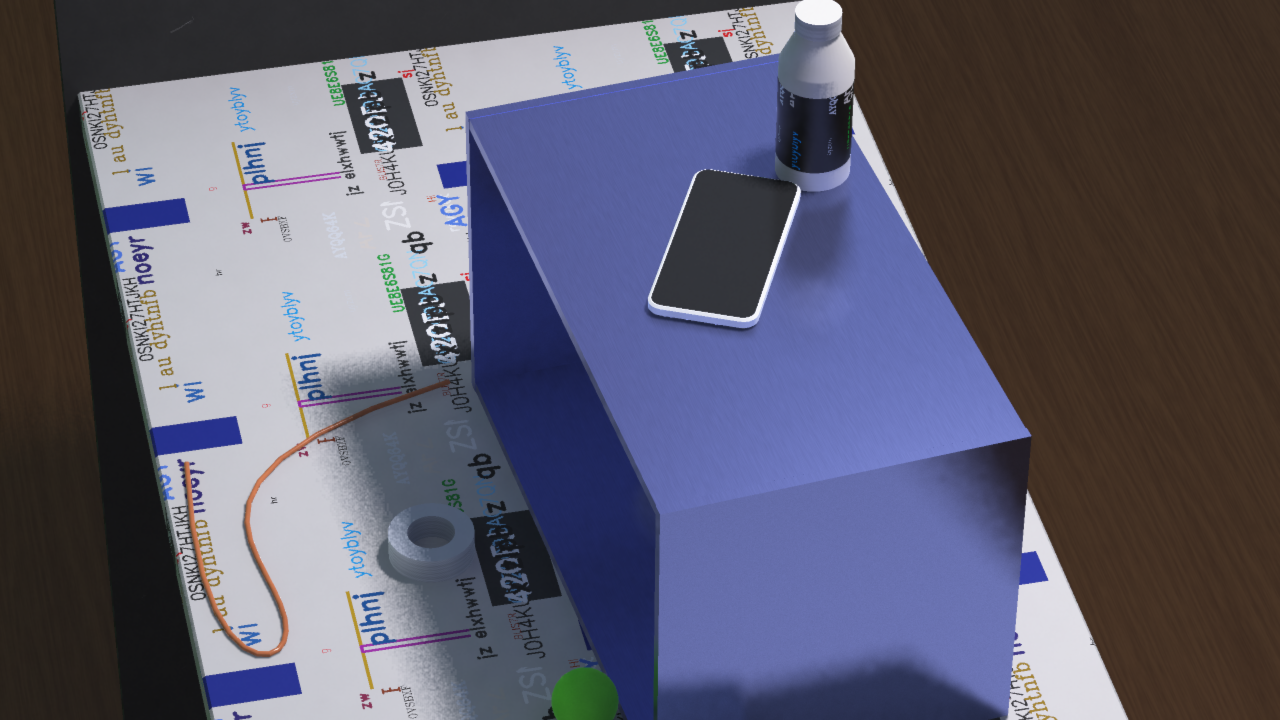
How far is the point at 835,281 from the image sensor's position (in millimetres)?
2797

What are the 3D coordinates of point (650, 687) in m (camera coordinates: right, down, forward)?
(0.007, 0.211, 2.842)

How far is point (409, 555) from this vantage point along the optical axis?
292.1 centimetres

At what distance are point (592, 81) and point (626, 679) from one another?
0.660 meters

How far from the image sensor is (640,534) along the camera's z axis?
9.691 ft

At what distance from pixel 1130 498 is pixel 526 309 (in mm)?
1184

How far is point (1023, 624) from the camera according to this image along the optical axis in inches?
114.22

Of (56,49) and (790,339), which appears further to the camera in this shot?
(56,49)

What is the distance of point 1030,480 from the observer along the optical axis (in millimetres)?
4108

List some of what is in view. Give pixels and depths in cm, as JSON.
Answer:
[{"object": "ball", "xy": [585, 696], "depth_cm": 279.3}]

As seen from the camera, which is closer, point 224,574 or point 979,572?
point 979,572

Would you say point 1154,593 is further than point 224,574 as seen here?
Yes

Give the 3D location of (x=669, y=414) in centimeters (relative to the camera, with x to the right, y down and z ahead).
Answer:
(1.8, 3.3, 269.7)

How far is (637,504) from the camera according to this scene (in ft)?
9.767

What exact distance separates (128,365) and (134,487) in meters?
0.130

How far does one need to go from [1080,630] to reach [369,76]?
784 mm

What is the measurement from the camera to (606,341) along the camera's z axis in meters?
2.750

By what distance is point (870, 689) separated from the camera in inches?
109.47
